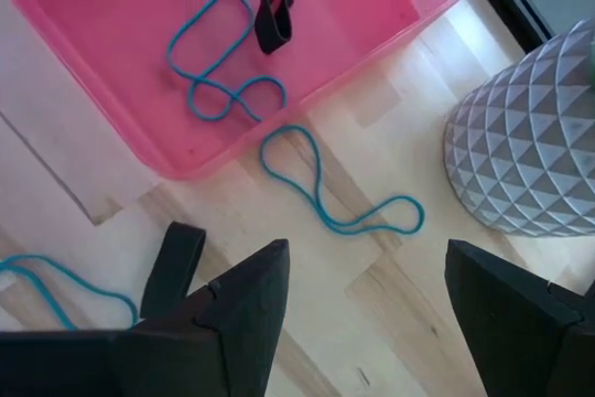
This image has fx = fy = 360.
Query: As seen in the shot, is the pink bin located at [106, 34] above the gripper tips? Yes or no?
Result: Yes
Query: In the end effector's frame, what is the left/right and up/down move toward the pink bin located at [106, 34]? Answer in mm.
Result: Left by 159 millimeters and up by 74 millimeters
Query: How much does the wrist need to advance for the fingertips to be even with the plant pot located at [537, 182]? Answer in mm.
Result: 102 millimeters
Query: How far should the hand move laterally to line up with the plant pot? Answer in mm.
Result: Right by 103 millimeters
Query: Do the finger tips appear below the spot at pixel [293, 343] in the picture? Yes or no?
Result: No
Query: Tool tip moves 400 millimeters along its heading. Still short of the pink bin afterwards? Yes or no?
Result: No
